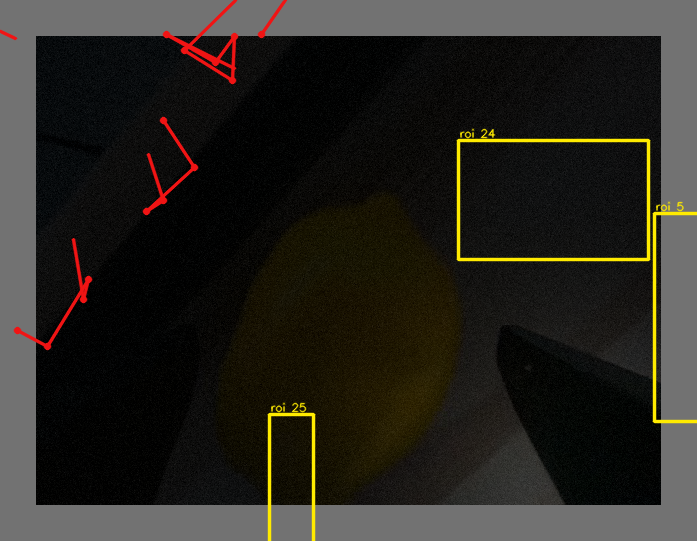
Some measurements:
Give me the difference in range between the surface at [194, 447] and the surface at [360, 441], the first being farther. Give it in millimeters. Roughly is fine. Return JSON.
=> {"estimate_mm": 51}
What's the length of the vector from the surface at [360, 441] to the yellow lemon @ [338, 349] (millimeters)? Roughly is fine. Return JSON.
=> {"estimate_mm": 17}
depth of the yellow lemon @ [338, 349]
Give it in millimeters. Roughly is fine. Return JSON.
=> {"estimate_mm": 76}
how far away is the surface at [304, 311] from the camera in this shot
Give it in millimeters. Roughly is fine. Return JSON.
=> {"estimate_mm": 74}
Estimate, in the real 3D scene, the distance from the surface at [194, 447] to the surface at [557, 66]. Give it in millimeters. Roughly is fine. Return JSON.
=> {"estimate_mm": 151}
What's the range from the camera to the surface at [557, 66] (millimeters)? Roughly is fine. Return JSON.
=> {"estimate_mm": 118}
